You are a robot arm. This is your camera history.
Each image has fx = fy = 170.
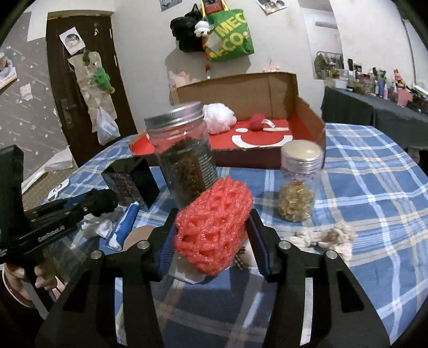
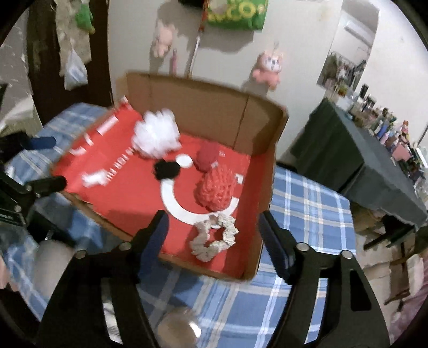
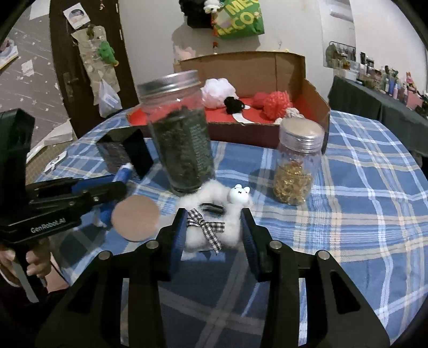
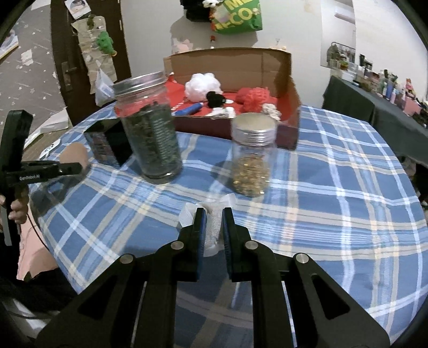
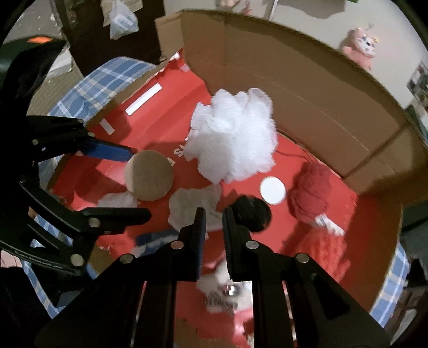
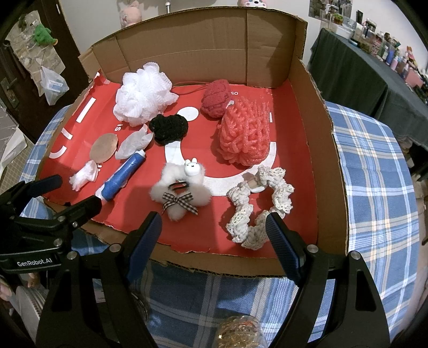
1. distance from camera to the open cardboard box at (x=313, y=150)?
about 5.3 inches
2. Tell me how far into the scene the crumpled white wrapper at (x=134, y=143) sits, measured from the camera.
about 7.2 inches
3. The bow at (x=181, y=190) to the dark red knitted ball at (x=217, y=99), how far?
about 4.9 inches
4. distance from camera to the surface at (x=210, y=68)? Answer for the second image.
about 39.3 inches
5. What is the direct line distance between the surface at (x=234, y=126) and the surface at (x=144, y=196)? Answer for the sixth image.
about 4.8 inches
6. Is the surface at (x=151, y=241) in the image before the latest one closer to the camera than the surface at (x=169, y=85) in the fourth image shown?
yes
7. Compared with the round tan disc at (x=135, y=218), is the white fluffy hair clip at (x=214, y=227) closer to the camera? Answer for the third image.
yes
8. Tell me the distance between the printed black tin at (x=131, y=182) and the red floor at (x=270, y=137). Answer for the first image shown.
about 11.5 inches
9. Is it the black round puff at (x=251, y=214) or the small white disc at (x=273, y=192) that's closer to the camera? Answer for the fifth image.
the black round puff
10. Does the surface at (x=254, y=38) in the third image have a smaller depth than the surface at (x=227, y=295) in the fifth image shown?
no
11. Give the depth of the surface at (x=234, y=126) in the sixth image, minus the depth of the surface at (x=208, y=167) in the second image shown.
-6.2 inches
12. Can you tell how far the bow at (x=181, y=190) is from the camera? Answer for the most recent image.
about 6.3 inches
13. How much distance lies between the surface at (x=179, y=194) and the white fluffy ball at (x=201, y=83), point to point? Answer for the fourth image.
about 11.8 inches
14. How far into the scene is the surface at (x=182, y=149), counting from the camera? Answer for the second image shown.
about 13.6 inches
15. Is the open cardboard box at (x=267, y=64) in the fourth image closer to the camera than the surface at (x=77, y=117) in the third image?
yes
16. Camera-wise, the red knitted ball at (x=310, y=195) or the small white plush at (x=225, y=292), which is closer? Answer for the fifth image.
the small white plush
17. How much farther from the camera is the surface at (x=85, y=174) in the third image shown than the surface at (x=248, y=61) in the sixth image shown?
1.8 inches
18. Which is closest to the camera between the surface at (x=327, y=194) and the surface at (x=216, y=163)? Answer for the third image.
the surface at (x=327, y=194)
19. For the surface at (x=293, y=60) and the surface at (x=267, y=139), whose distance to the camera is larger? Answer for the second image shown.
the surface at (x=293, y=60)
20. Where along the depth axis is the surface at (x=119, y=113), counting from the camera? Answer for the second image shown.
about 13.1 inches
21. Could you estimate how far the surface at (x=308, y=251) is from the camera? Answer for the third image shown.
about 4.4 inches
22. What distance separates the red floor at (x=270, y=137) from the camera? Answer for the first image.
about 13.6 inches
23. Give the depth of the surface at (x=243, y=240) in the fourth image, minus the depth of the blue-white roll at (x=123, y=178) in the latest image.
-3.4 inches
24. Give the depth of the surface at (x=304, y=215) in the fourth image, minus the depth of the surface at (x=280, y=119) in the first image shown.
-11.3 inches
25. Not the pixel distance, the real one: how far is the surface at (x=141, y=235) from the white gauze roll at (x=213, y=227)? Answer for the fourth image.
about 3.1 inches
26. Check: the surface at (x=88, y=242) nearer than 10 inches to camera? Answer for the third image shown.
yes
